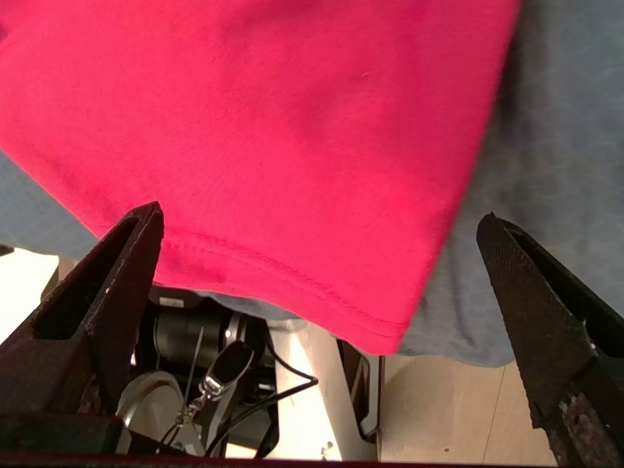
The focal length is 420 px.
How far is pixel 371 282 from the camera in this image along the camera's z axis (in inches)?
5.95

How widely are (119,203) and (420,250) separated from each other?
11.8 cm

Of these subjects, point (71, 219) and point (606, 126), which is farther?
point (71, 219)

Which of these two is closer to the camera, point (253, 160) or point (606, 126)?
point (606, 126)

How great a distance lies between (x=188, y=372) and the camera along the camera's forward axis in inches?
25.40

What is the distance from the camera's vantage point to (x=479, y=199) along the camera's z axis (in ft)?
0.428

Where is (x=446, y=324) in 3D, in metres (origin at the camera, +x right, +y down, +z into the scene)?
(0.054, 0.036, 0.171)

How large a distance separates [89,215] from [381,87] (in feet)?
0.412

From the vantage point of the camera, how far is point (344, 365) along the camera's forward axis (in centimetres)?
58.9

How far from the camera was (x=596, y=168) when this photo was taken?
0.115m

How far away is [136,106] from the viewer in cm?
14.1

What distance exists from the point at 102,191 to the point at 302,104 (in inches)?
3.65

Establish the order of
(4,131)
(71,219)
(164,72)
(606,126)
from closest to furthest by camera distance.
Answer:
(606,126) < (164,72) < (4,131) < (71,219)

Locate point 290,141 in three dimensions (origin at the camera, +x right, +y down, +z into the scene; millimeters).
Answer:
(-7, -29, 129)

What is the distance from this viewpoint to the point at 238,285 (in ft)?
0.552

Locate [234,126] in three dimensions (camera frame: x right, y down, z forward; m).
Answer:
(-0.025, -0.035, 0.133)

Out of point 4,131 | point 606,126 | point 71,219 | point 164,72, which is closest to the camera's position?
point 606,126

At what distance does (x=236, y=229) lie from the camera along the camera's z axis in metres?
0.156

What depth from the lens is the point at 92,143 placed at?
153mm

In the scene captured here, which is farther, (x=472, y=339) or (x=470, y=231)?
(x=472, y=339)

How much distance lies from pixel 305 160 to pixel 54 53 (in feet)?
0.323

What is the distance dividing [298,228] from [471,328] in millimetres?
81

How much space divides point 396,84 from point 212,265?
0.320 ft
